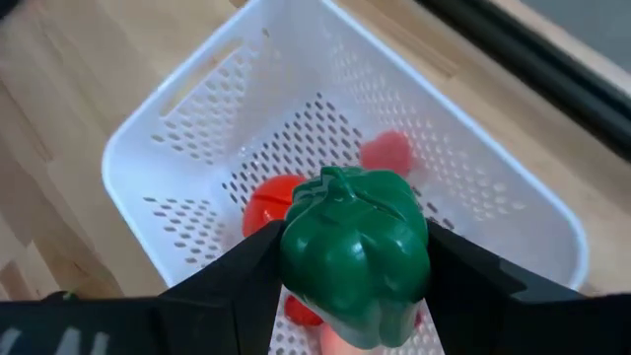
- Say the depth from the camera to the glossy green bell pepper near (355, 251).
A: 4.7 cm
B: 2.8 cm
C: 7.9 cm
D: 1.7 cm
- C: 7.9 cm
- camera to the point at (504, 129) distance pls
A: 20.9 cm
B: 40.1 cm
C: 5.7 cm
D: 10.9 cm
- A: 20.9 cm
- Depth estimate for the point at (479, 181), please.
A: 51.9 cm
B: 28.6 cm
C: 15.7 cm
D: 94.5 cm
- C: 15.7 cm
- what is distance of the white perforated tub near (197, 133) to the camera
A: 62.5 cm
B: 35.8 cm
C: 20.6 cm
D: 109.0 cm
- C: 20.6 cm
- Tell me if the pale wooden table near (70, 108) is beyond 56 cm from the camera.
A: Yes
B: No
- B: No
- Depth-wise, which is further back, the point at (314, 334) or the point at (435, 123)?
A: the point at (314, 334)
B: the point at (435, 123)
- A: the point at (314, 334)
